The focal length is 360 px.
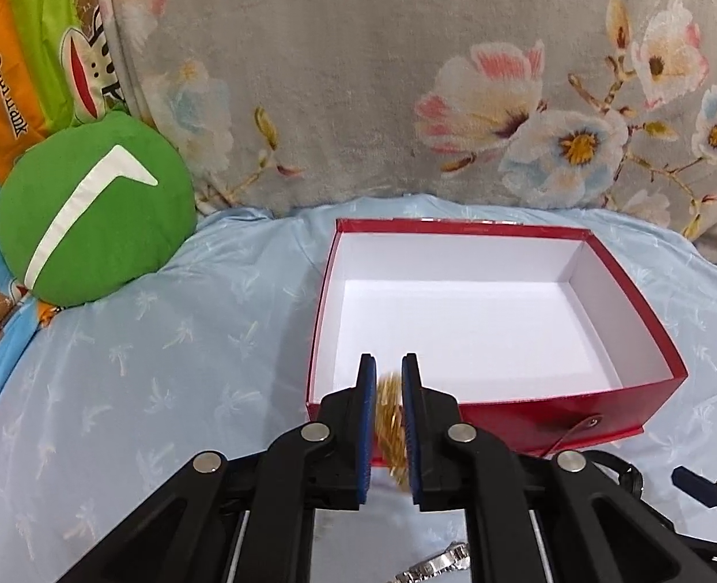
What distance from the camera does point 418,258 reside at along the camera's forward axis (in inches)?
16.89

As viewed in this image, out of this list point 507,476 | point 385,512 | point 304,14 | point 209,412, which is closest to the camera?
point 507,476

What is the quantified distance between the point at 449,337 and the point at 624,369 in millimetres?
209

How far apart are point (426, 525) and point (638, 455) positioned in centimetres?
22.1

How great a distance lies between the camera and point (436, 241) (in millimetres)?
413

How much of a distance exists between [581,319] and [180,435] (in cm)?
47.3

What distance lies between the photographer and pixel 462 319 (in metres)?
0.401

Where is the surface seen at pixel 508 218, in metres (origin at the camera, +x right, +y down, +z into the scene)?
(0.222, -0.107, 0.487)

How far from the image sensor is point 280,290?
0.445 m

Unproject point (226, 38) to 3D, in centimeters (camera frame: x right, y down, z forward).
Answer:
(-18.8, -33.5, 36.5)

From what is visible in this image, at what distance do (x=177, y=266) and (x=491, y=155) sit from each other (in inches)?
19.86

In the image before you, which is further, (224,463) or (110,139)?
(110,139)

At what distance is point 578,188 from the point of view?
0.493 metres

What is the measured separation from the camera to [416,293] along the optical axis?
0.435 meters

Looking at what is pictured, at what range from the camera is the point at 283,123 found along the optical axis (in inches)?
18.28

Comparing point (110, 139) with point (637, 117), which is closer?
point (637, 117)

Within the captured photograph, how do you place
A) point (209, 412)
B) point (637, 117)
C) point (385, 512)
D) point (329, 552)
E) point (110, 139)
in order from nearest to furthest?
point (329, 552)
point (385, 512)
point (209, 412)
point (637, 117)
point (110, 139)

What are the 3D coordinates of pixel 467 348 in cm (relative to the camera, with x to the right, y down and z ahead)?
(11.6, 6.2, 36.7)

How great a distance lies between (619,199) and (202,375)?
0.700 m

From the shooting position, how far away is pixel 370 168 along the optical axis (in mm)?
520

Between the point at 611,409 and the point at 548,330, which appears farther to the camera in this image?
the point at 548,330

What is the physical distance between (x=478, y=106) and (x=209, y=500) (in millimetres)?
499

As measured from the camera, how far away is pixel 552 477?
6.0 cm
